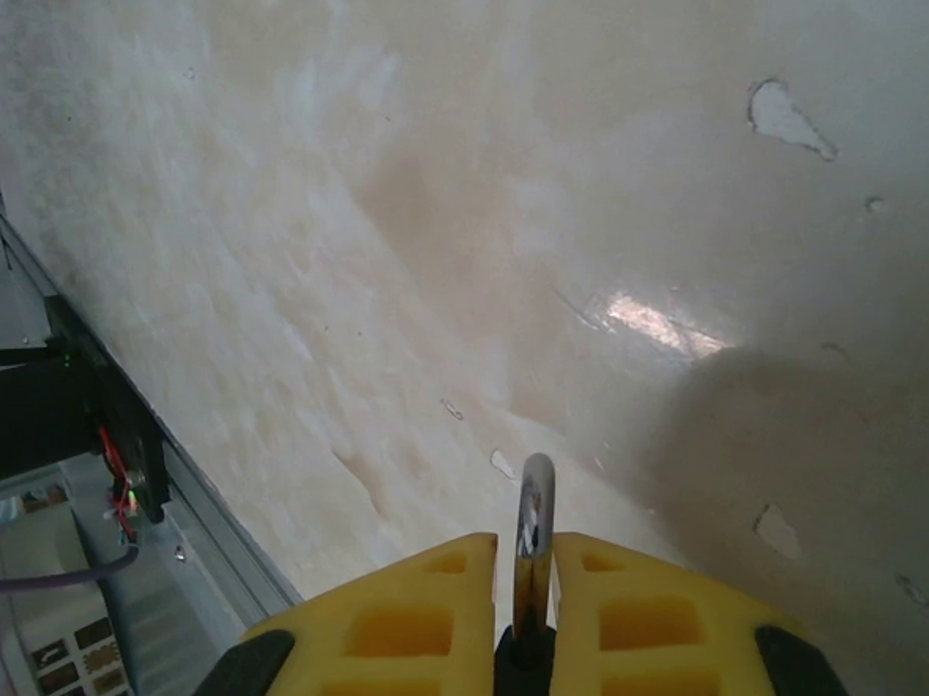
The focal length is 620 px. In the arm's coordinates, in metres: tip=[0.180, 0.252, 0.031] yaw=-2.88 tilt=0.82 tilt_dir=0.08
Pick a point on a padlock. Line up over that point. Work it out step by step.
Padlock: pixel (537, 524)
Spot straight below the gripper: (599, 504)
Offset right in the picture ≈ 0.007 m, ignoring height (the point only appears left of the landing spot because of the viewpoint)
Offset up in the picture ≈ 0.012 m, ignoring height (the point only appears below the landing spot because of the viewpoint)
Picture right, in the arm's axes = (cos(yaw), sin(yaw)) = (cos(-2.88), sin(-2.88)) = (-0.966, -0.259)
Picture up, in the arm's axes = (-sin(yaw), cos(yaw)) = (0.259, -0.966)
Move = offset right * picture right + offset up * picture up = 0.007 * (-0.966, -0.259) + 0.012 * (0.259, -0.966) = (-0.004, -0.013) m
New position = tip + move = (0.180, 0.252) + (-0.004, -0.013) = (0.176, 0.239) m
Distance to move = sqrt((-0.004)^2 + (-0.013)^2) = 0.014 m
Lined up before moving (within 0.02 m)? 0.014 < 0.02, so yes
